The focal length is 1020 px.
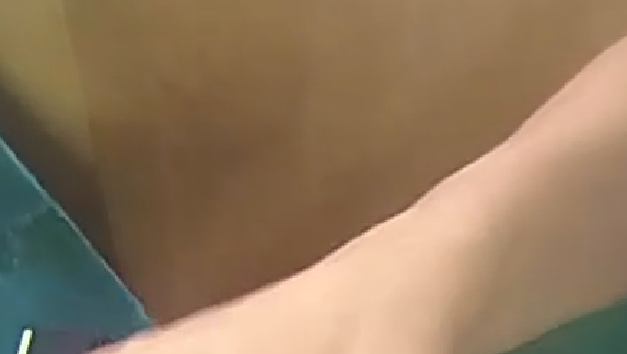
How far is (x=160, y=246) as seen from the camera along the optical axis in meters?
0.628

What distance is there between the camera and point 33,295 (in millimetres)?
436

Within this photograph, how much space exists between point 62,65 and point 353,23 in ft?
0.550

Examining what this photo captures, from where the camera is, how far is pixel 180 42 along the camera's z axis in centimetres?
52.0

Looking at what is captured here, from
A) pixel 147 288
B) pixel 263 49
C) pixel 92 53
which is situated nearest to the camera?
pixel 92 53

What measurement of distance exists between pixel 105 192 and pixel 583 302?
323mm

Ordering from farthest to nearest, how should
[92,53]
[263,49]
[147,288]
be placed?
[147,288]
[263,49]
[92,53]

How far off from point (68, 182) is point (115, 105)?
87mm

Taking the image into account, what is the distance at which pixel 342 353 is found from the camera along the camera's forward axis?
0.746 ft

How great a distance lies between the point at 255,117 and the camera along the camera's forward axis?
0.590 m

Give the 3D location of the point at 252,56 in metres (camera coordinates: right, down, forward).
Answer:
(-0.034, -0.066, 0.555)

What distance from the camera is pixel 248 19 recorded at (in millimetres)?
533

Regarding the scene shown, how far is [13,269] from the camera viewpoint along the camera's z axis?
1.458 ft

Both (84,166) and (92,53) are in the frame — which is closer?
(92,53)

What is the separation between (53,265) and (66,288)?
0.015m

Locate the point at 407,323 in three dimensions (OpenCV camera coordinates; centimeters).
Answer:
(2.2, 3.4, 23.9)

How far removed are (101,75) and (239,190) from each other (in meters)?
0.152

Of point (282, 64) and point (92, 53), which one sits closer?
point (92, 53)

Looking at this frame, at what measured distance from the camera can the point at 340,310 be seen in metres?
0.240

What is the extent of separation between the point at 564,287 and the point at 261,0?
26.3cm

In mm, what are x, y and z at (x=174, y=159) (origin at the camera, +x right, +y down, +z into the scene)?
(-79, -10, 577)

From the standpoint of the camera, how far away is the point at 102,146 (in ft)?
1.771
